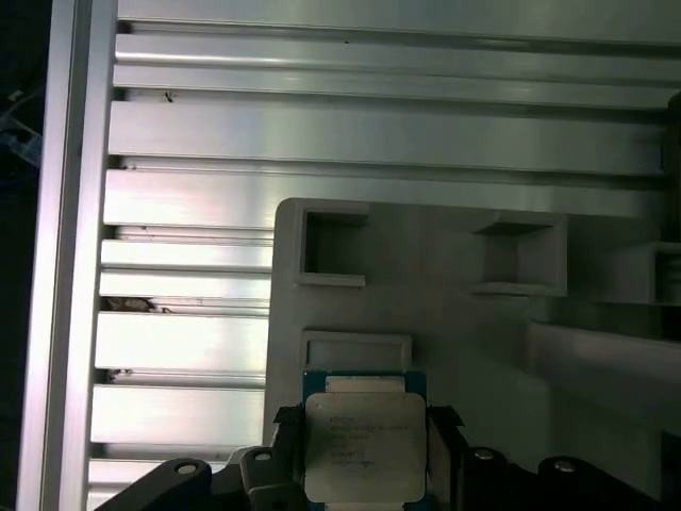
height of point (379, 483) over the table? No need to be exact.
4 inches
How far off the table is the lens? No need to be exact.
9 inches
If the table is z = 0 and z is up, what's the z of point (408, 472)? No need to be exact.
4 inches
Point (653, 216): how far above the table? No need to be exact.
0 inches
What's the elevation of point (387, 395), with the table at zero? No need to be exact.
4 inches
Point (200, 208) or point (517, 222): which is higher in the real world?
point (517, 222)
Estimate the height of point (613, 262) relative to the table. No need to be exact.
1 inch
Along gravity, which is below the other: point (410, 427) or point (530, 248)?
point (530, 248)
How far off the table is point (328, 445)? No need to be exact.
4 inches
